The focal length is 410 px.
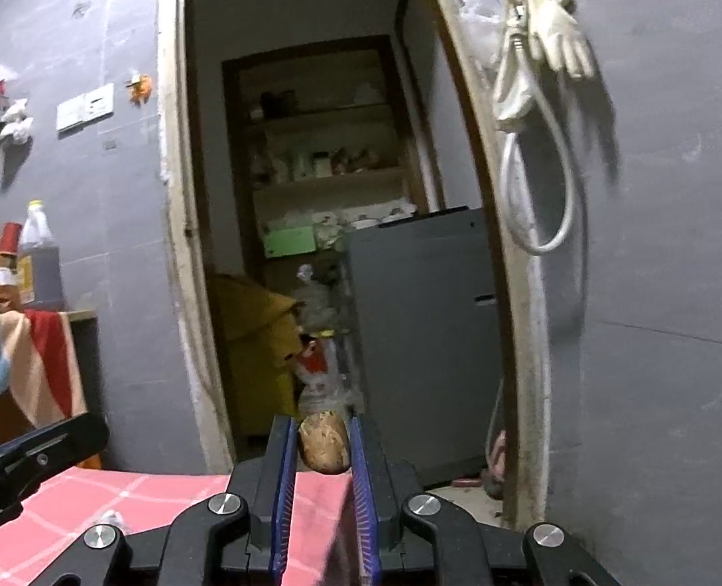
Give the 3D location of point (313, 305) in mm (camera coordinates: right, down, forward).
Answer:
(-214, 58, 1821)

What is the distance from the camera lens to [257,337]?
1.706 meters

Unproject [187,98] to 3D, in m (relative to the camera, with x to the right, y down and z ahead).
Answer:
(-0.404, -0.480, 0.841)

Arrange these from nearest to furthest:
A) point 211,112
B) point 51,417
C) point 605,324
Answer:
point 51,417
point 605,324
point 211,112

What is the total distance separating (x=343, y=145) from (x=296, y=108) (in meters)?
0.350

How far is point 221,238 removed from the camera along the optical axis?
6.475 feet

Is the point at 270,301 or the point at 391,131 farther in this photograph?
the point at 391,131

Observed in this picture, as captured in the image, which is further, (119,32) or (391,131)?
(391,131)

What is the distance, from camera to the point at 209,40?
188.0cm

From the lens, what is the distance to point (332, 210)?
2.101 meters

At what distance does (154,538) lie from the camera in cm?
6.1

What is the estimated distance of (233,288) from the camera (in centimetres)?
174.4

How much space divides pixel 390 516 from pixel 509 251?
0.861 meters

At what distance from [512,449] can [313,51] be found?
217.7cm

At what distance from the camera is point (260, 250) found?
1.979m

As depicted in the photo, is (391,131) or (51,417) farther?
(391,131)

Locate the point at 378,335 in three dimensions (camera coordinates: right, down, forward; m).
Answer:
(0.052, 0.120, 1.168)

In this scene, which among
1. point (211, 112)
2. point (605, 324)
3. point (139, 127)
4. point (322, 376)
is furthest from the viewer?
point (211, 112)

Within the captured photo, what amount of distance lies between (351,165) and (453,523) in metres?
2.150

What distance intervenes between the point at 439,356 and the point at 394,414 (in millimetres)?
218

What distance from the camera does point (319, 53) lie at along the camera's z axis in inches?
80.03

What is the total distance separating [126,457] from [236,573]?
0.943m

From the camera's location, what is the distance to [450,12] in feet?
2.749
